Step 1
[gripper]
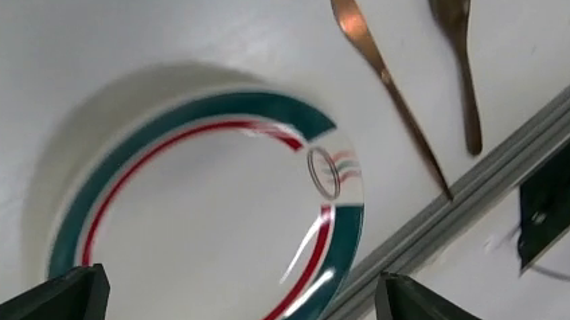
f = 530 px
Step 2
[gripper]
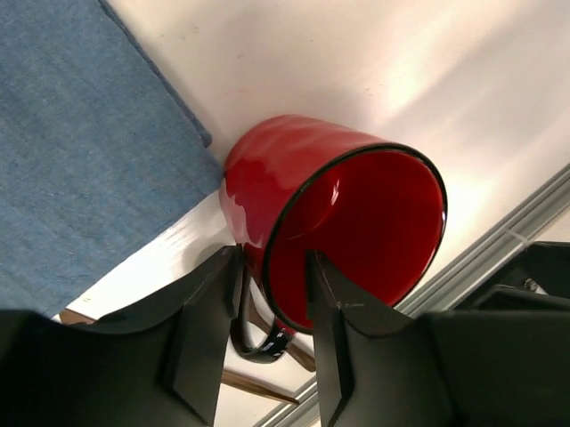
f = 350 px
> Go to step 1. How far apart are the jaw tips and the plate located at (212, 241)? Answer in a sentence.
The fingertips are 0.165 m from the plate located at (212, 241).
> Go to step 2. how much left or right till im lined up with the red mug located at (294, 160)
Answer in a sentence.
It's 0.009 m right.
